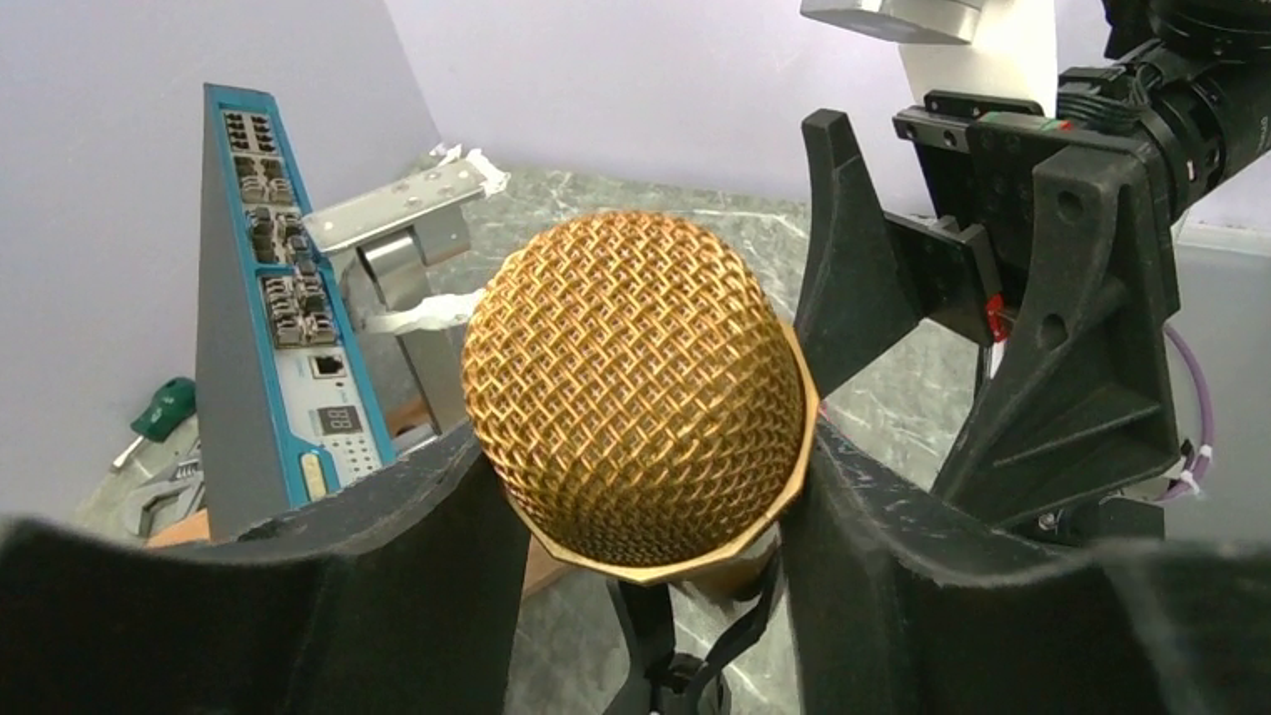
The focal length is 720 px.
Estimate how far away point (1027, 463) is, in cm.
20.7
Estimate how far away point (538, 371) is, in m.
0.11
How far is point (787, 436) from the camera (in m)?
0.11
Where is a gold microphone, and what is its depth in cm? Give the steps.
Location: (637, 376)
Edge pixels: (607, 573), (668, 215)
Size in pixels = sqrt((668 - 607)**2 + (573 - 215)**2) = 363 px
Real size ~ 5.8 cm
Depth = focal length * real size / size in pixels = 720 * 5.8 / 363 = 11.5 cm
